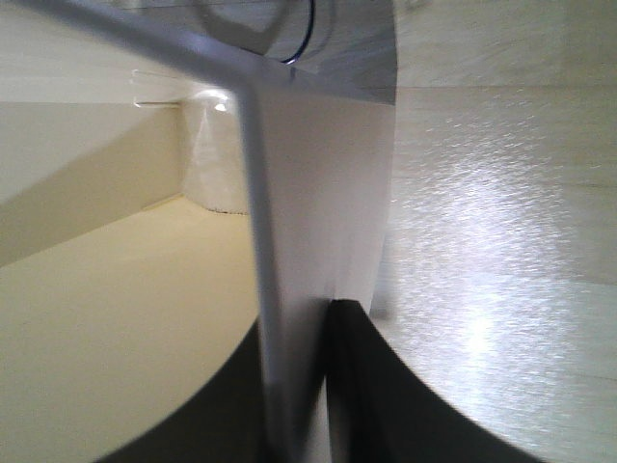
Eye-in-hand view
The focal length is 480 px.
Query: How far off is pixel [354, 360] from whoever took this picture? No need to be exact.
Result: 87 millimeters
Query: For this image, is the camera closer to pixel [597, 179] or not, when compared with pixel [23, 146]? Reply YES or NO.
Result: NO
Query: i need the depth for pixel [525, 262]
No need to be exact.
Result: 609 millimeters
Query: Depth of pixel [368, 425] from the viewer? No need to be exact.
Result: 69 millimeters
